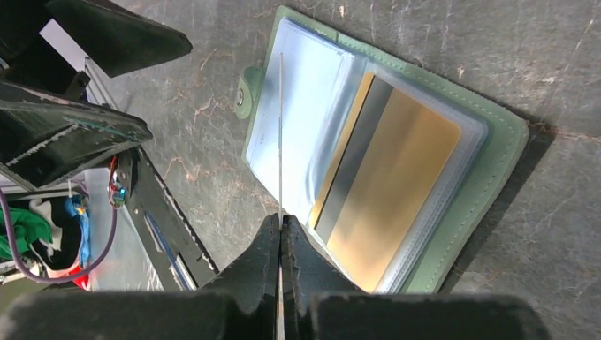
Work out how far the point at (298, 169) is from the camera's viewpoint.
Answer: 21.2 cm
How far does the point at (509, 87) lie from the point of view of this shot?
Answer: 13.1 cm
From where the camera stands, is the point at (407, 102) or the point at (536, 301) closer?
Answer: The point at (536, 301)
Does the point at (224, 100) appear closer to the camera than the point at (567, 72) in this picture? Reply YES or NO.
Answer: NO
What's the z-distance of the point at (486, 77) from the camera?
Answer: 13.7 cm
